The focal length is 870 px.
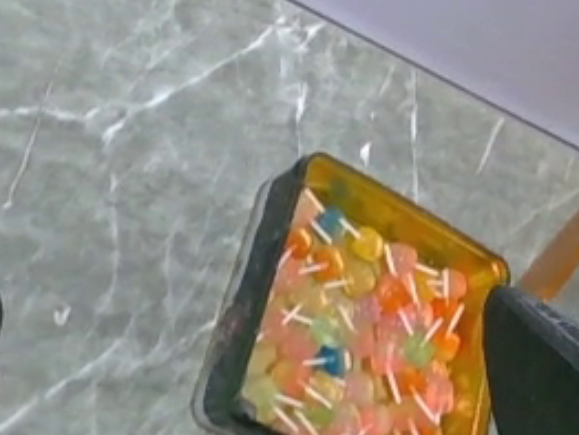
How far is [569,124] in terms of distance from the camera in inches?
28.82

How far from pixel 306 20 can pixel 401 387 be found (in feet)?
0.883

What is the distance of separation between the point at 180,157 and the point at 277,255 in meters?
0.091

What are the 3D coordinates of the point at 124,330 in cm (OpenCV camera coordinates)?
(-9.3, 6.4, 48.9)

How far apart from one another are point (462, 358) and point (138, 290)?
230 mm

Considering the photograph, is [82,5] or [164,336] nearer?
[164,336]

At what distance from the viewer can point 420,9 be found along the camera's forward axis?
62.9cm

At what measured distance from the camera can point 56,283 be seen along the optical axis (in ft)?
1.563

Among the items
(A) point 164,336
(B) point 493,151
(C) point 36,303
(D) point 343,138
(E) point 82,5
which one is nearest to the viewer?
(C) point 36,303

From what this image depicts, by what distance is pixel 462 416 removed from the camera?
0.560 meters

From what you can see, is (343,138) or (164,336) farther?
(343,138)

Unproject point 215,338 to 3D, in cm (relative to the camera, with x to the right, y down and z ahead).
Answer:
(-4.4, 7.2, 51.7)

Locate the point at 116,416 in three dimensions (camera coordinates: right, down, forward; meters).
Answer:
(-0.095, 0.108, 0.472)

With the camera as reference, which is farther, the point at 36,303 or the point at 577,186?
the point at 577,186

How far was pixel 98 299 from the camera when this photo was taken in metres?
0.486

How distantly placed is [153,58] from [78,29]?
5.1cm

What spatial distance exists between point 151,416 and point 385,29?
340mm

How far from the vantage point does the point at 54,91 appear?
50.9 cm

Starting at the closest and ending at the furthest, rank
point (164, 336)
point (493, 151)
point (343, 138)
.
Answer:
point (164, 336) < point (343, 138) < point (493, 151)

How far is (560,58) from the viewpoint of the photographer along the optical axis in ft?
2.155

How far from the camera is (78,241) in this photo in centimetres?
48.9

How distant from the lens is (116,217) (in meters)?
0.506

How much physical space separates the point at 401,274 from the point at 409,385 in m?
0.074
